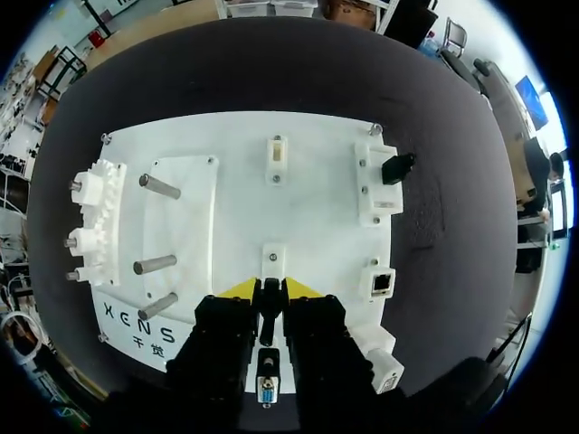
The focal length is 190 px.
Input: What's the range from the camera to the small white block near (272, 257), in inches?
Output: 5.2in
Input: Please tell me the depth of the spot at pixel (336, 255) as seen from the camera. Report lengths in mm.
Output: 133mm
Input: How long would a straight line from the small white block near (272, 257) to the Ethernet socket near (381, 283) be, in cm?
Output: 8.0cm
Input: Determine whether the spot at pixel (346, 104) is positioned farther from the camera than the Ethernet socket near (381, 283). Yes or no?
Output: yes
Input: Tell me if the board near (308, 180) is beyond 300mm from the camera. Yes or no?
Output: no
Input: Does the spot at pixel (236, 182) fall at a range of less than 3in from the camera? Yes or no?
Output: no
